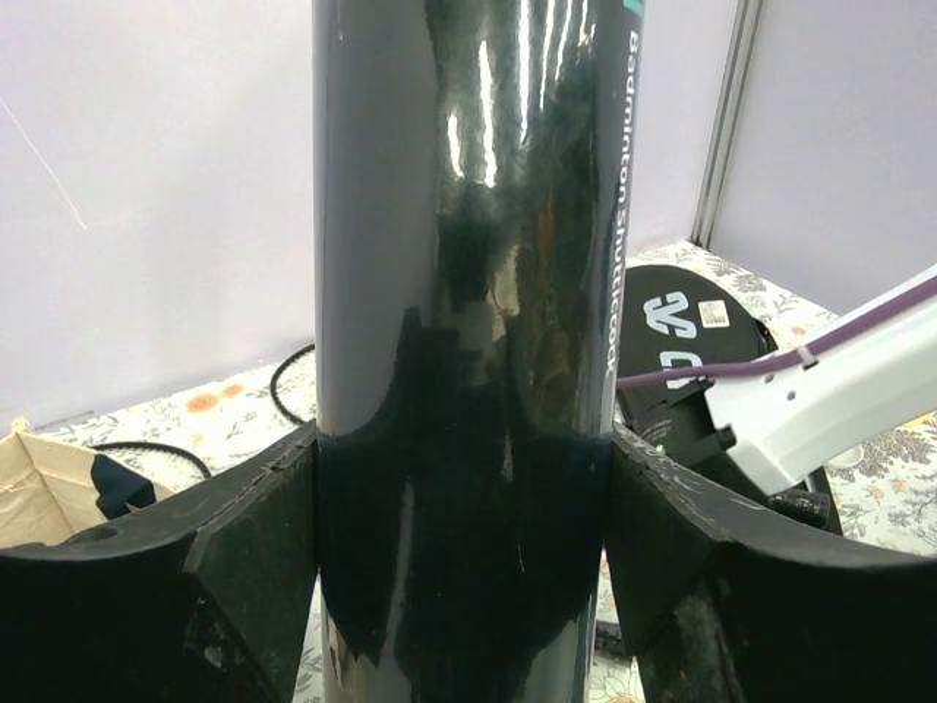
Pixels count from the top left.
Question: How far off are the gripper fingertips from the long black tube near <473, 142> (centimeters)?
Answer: 7.9

